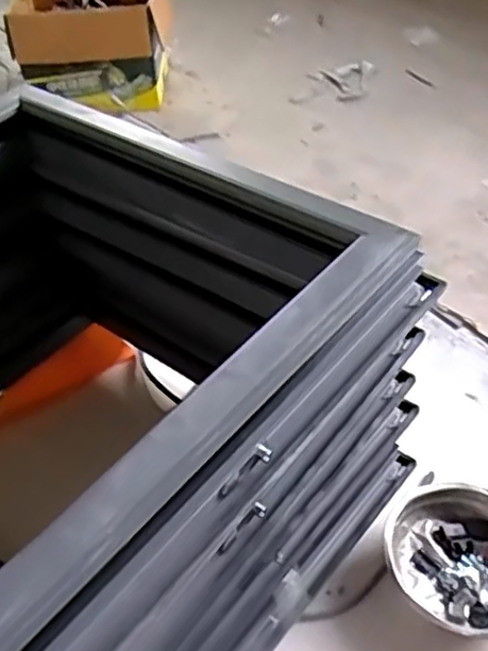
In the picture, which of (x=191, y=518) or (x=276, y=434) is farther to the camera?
(x=276, y=434)

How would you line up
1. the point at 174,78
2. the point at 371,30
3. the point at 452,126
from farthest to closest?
the point at 371,30
the point at 174,78
the point at 452,126

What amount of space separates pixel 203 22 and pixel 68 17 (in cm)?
64.3

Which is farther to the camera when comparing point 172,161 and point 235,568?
point 172,161

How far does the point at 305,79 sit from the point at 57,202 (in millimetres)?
1140

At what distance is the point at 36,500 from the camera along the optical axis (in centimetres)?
87.8

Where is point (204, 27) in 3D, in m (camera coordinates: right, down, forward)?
(-0.115, -0.861, 2.102)

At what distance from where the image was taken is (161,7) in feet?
5.731

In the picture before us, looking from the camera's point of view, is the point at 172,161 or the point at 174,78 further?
the point at 174,78

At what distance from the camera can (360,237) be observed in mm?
613

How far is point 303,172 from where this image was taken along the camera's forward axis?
5.224 ft

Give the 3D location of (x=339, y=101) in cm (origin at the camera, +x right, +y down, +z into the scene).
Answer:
(23.2, -54.5, 178.1)

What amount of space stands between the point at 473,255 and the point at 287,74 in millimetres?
810

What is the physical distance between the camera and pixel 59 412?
1.005 metres

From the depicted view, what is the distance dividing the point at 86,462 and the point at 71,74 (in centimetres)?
105.4

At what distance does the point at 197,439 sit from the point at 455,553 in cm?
52.1

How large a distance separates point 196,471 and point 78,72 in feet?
4.647

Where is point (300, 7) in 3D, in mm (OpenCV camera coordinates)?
(166, -941, 2172)

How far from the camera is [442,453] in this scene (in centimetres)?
97.5

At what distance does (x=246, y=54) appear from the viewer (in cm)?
196.8

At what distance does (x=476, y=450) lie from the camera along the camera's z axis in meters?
0.985

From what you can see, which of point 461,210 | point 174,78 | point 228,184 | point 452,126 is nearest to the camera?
point 228,184

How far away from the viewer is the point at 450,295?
4.073ft
